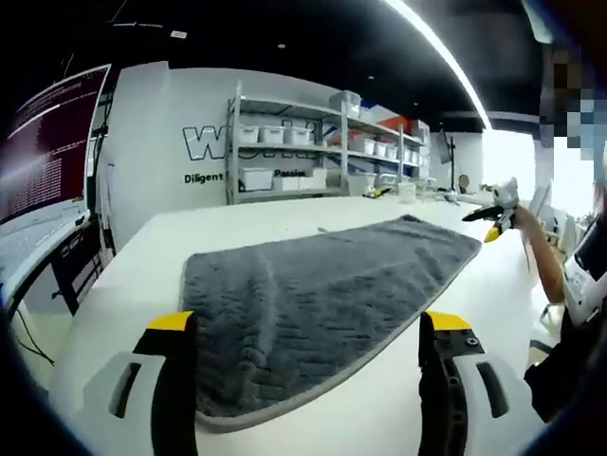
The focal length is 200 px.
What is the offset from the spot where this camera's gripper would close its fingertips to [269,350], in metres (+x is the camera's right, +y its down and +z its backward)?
(-0.032, 0.061, -0.034)

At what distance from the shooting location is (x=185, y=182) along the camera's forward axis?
2223mm

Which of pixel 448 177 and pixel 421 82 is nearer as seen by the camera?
pixel 421 82

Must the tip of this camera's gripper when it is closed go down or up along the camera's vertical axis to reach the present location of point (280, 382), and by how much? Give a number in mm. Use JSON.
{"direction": "down", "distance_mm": 71}

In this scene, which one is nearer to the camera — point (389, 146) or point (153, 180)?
point (153, 180)

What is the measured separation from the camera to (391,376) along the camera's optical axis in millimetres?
127

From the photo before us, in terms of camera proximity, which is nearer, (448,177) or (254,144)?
(254,144)

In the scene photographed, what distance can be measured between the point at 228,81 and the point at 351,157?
8.406 ft

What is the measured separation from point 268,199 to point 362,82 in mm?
2692

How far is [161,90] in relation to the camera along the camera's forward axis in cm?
165.5

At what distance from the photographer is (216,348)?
150mm

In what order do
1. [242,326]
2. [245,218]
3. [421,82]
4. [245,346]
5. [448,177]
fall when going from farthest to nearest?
[448,177], [421,82], [245,218], [242,326], [245,346]

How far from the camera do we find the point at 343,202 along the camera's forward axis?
3.683ft

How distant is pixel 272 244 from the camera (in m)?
0.428

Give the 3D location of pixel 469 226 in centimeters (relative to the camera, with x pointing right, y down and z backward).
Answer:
(65.3, -0.5, -62.1)

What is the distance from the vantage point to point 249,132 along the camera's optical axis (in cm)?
212.8

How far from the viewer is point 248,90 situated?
235.9 cm

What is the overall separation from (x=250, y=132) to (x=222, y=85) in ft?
3.345

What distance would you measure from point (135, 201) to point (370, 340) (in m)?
2.784

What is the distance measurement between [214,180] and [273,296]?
8.537 ft

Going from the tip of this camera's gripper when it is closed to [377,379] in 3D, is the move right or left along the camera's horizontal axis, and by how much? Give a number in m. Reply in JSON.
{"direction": "right", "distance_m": 0.062}

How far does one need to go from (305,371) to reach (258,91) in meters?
3.227

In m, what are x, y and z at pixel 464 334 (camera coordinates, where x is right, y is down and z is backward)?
(0.075, 0.051, -0.064)

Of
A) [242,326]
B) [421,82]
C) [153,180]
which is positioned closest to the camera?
[242,326]

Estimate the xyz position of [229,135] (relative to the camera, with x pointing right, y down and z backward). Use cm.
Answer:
(-105.5, -124.1, -236.4)

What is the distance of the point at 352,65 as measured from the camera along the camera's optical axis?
2.299 meters

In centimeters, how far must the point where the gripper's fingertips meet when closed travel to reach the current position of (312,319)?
9.4
